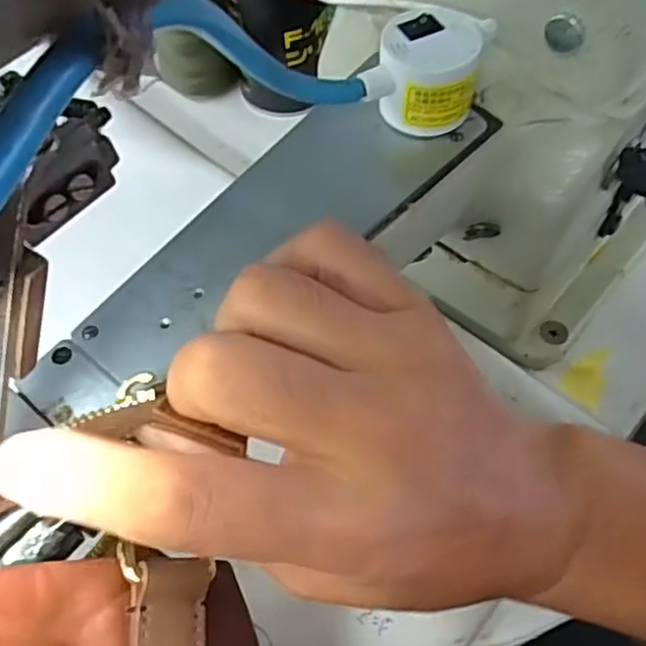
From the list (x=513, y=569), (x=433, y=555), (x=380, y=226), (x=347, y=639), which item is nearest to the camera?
(x=433, y=555)

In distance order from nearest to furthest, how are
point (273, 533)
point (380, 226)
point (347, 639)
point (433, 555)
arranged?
point (273, 533) → point (433, 555) → point (380, 226) → point (347, 639)

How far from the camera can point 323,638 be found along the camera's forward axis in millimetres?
290

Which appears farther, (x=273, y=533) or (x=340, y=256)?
(x=340, y=256)

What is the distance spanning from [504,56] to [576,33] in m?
0.030

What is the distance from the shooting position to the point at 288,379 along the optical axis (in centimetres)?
15.7

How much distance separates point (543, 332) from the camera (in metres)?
0.378

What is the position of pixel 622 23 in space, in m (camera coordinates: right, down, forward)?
(0.106, -0.106, 0.238)

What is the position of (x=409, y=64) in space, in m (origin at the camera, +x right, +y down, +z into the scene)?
(0.031, -0.092, 0.240)

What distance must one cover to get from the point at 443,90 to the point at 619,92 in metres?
0.072

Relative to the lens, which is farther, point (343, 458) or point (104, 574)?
point (104, 574)

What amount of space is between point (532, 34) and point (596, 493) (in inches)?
6.90

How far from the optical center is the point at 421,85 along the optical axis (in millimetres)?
241

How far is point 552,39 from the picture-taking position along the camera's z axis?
256mm

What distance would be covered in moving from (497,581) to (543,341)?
0.214 m

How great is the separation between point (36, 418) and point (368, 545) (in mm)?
111

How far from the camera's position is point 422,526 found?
158 millimetres

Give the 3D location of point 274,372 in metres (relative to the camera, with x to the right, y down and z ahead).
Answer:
(-0.011, 0.011, 0.157)

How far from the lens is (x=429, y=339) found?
17.8 centimetres

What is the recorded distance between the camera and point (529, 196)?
11.27 inches

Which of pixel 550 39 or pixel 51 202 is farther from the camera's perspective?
pixel 550 39

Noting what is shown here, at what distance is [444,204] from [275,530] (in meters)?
0.160

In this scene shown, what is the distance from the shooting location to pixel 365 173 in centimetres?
25.4
